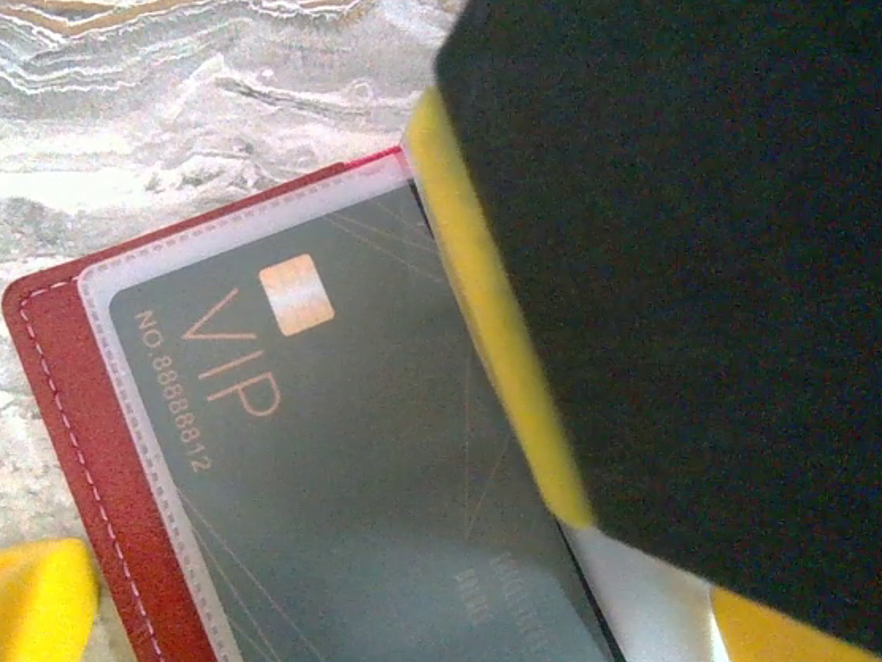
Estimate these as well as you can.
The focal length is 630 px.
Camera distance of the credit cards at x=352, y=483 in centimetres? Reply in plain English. About 9.2 centimetres.
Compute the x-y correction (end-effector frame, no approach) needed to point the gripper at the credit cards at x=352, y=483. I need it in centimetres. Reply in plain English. Jog 0.7 centimetres to the left and 1.3 centimetres up.
